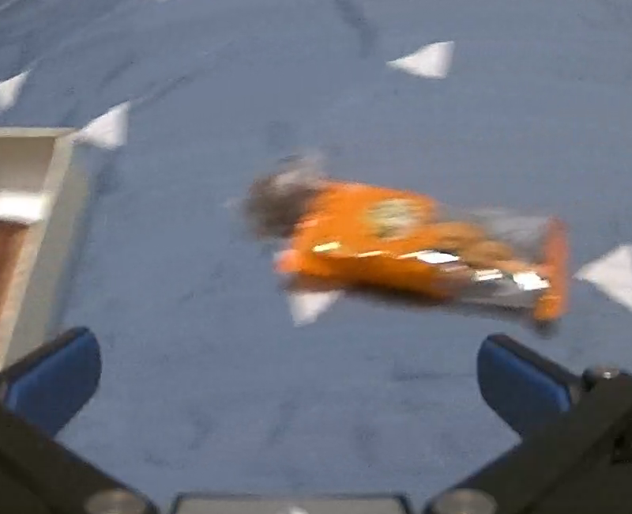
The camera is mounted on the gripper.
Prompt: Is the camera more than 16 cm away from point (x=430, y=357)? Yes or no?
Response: Yes.

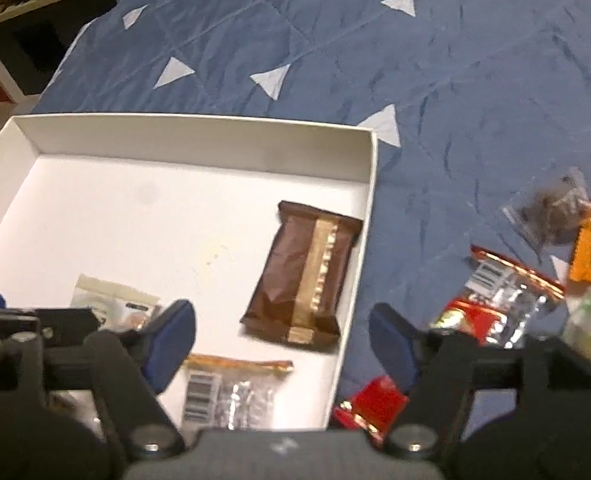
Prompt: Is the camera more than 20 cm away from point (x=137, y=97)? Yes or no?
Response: Yes.

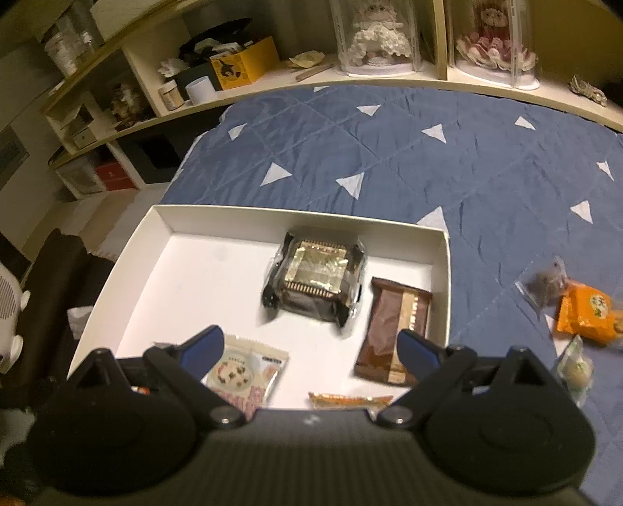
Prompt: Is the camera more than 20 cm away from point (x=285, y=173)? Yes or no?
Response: Yes.

